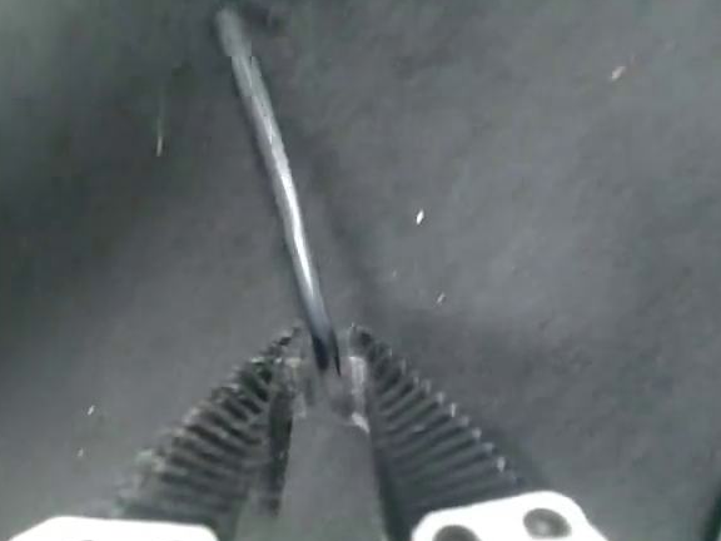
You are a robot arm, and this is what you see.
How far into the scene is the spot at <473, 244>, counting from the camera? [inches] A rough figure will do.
Measured from the camera, the spot at <473, 244> is 5 inches away.
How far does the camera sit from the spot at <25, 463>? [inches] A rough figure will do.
Looking through the camera, the spot at <25, 463> is about 6 inches away.
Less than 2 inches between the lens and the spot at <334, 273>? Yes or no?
No.
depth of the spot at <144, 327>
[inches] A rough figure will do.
Along the camera's viewing axis, the spot at <144, 327> is 5 inches out.
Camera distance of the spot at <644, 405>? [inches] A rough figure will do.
Seen from the camera, the spot at <644, 405> lies at a depth of 6 inches.
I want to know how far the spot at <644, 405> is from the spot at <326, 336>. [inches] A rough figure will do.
The vector from the spot at <644, 405> to the spot at <326, 336> has a length of 3 inches.
